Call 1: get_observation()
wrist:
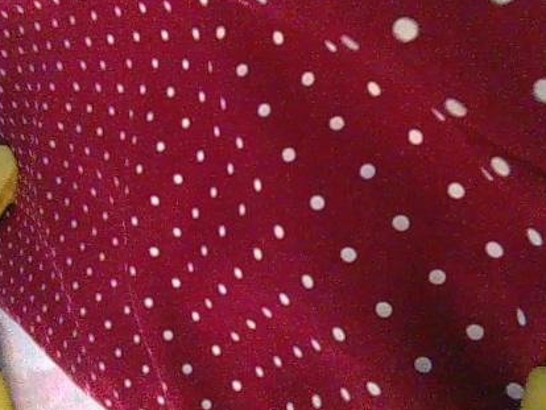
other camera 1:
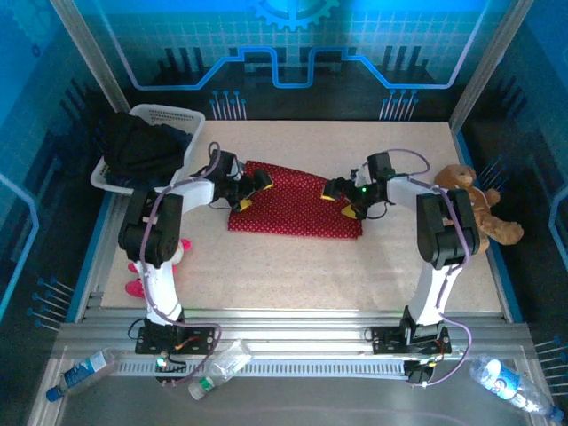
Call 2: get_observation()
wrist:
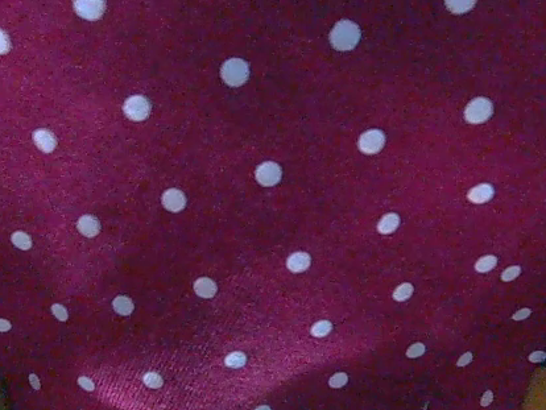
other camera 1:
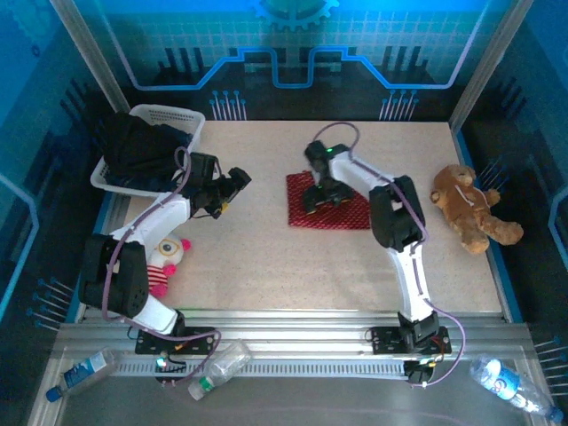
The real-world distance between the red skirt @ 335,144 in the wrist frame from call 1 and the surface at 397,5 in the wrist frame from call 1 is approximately 3.8 centimeters.
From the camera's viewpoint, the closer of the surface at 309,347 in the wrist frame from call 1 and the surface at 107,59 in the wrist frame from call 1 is the surface at 309,347 in the wrist frame from call 1.
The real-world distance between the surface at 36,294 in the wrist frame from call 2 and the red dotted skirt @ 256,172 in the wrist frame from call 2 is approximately 4.0 centimeters.
